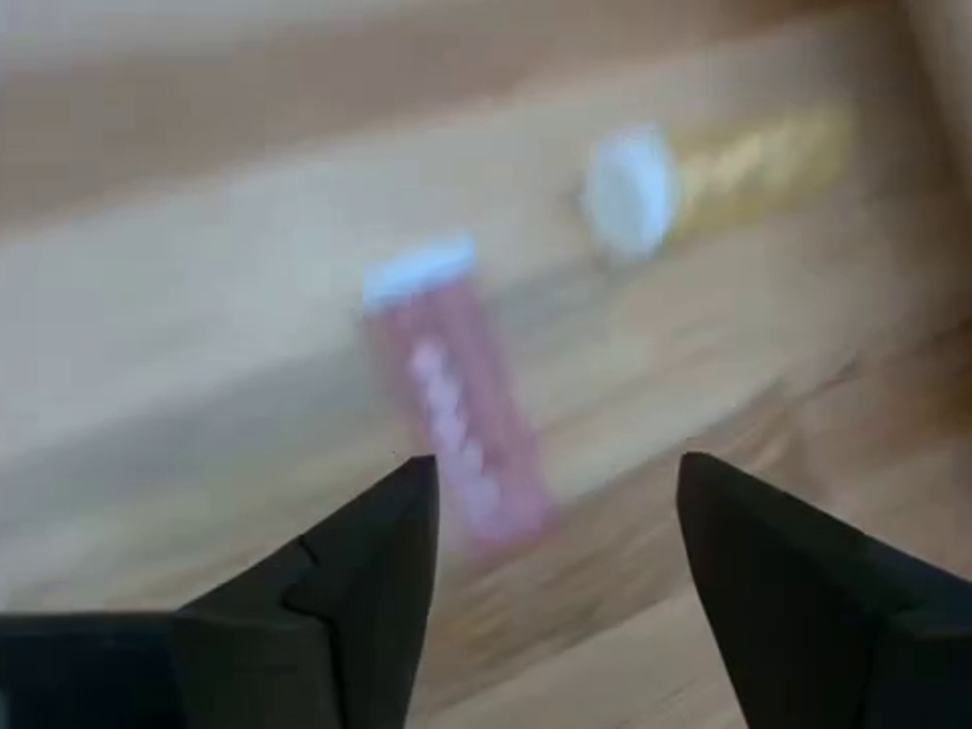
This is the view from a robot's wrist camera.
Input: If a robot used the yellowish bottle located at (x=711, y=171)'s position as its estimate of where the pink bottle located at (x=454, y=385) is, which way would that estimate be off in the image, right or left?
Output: right
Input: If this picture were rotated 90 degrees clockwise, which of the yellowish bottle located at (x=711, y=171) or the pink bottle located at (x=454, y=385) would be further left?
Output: the pink bottle
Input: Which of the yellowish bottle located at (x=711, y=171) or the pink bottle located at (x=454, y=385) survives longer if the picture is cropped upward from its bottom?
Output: the yellowish bottle
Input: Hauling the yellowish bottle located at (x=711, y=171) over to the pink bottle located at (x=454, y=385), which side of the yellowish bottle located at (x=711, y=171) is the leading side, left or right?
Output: left
